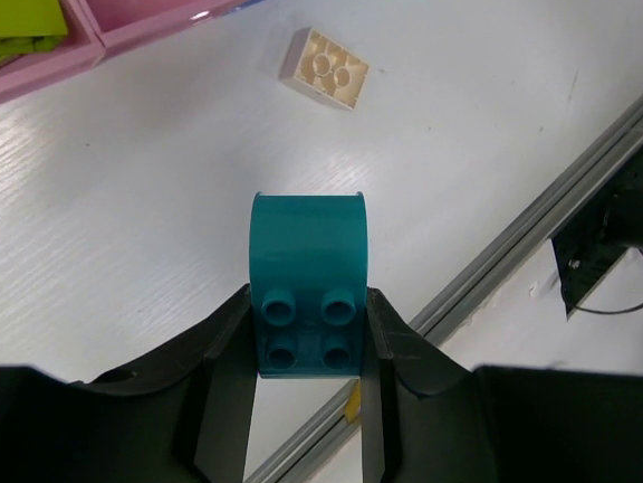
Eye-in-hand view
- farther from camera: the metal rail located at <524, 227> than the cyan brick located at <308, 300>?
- Yes.
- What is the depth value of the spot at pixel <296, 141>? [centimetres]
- Its depth is about 28.9 centimetres.
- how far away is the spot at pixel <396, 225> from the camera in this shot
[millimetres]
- I'd estimate 350 millimetres.
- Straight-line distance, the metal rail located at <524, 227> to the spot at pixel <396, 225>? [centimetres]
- The distance is about 16.4 centimetres.
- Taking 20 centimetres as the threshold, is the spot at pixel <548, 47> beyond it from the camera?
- Yes.
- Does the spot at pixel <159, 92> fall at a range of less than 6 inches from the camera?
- No.
